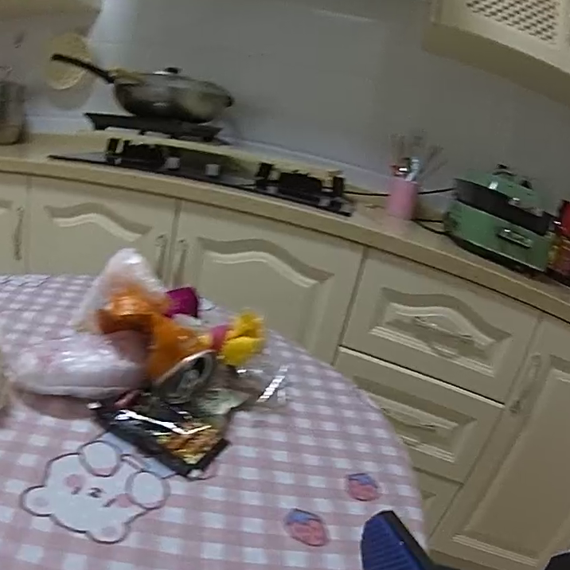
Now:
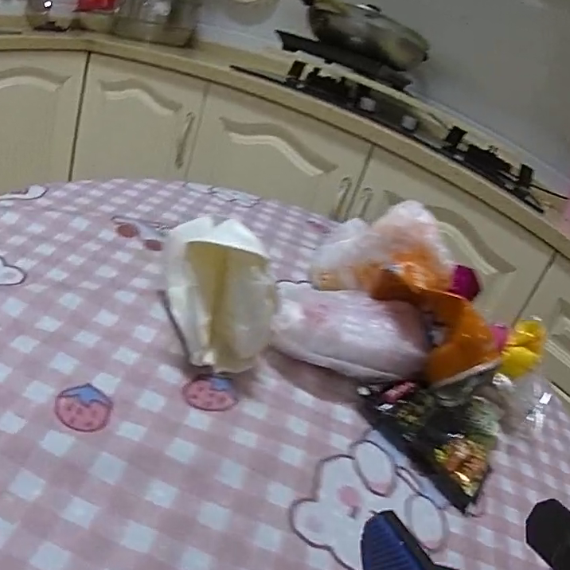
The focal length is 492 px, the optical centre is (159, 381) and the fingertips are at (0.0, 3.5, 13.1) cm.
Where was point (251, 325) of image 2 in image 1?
out of view
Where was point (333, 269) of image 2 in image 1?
[83, 320]
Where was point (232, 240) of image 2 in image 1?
out of view
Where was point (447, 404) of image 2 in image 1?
[175, 400]
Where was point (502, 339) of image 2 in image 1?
[221, 335]
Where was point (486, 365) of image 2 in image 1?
[187, 359]
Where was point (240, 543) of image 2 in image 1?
out of view
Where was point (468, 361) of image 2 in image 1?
[172, 360]
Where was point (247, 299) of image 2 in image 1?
out of view
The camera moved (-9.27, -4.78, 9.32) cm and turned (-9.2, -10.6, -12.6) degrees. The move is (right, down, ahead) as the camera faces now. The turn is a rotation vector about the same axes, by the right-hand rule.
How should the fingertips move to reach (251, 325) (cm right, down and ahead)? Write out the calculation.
In image 1: out of view, so can't triangulate
Depth by eye ≈ 23.8 cm
Right of the camera ≈ 4.6 cm
Down from the camera ≈ -2.8 cm
Offset = (right, down, depth) - fingertips = (4.6, -2.8, 23.8) - (0.0, 3.5, 13.1) = (4.6, -6.3, 10.7) cm
Is that point where the fingertips would close? no
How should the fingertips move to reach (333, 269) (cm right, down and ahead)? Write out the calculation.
In image 1: (83, 320)
Lens distortion: too large to triangulate
Depth by eye ≈ 33.3 cm
Right of the camera ≈ 12.6 cm
Down from the camera ≈ -8.1 cm
Offset = (right, down, depth) - fingertips = (12.6, -8.1, 33.3) - (0.0, 3.5, 13.1) = (12.6, -11.6, 20.2) cm
Is that point where the fingertips would close? no
